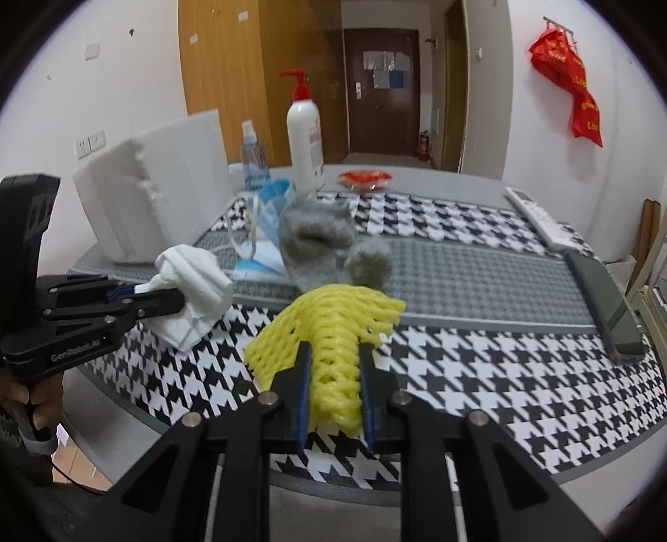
Operator: camera to point (367, 285) longer than camera to point (438, 229)? (yes/no)
Robot: No.
Operator: camera-to-point (357, 143) minus camera-to-point (235, 420)? Reply in plain English.
Robot: 332.8 centimetres.
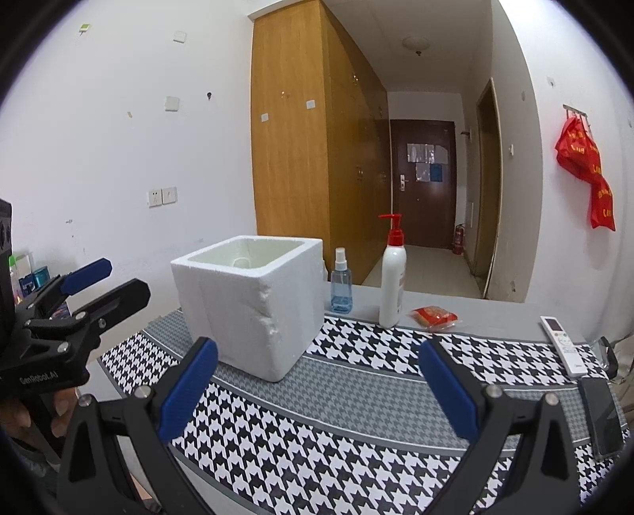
Operator: camera to point (390, 126) longer than camera to point (132, 187)? (yes/no)
Robot: Yes.
Operator: camera-to-point (501, 282) minus camera-to-point (370, 422)? Reply in plain English.
Robot: 122.2 centimetres.
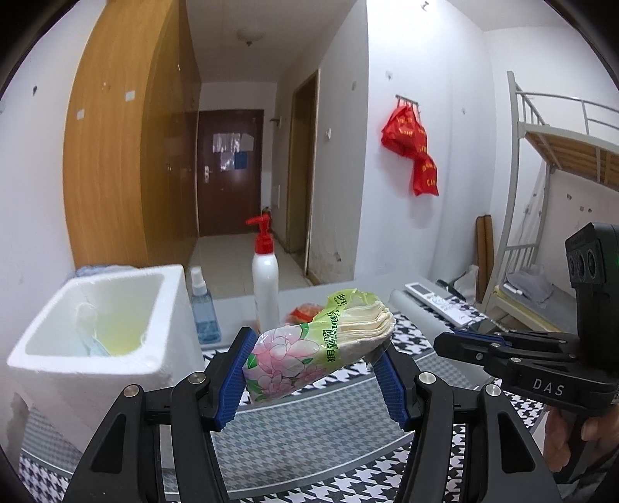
Operator: camera to point (316, 265) longer than camera to point (296, 164)? (yes/no)
Robot: No.
Operator: camera-to-point (187, 151) minus camera-to-point (199, 389)? Reply in plain English.
Robot: 227.4 centimetres.
